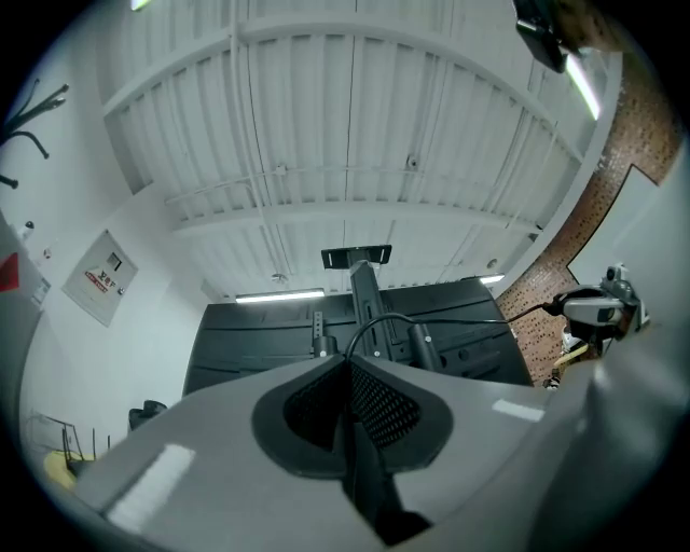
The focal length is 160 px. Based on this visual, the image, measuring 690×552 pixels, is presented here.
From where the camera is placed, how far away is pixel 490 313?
467mm

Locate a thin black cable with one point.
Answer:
(382, 317)

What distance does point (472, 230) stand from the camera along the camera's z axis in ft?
6.346

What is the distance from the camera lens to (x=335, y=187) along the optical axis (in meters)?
1.414

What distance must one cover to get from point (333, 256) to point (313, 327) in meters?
0.262

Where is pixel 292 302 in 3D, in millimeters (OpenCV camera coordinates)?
(-183, 94, 561)

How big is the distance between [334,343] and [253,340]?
293 mm

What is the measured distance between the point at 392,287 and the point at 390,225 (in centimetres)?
132.6

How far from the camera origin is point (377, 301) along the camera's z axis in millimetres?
425

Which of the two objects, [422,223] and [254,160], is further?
[422,223]

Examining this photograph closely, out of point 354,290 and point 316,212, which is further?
point 316,212

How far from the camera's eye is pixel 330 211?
1.420 metres

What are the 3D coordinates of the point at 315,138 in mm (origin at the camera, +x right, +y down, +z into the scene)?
(-229, -1105, 1064)

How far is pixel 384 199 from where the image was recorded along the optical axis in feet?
5.122

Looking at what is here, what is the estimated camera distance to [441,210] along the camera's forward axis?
61.43 inches

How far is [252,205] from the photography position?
56.30 inches

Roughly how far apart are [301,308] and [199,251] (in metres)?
2.149
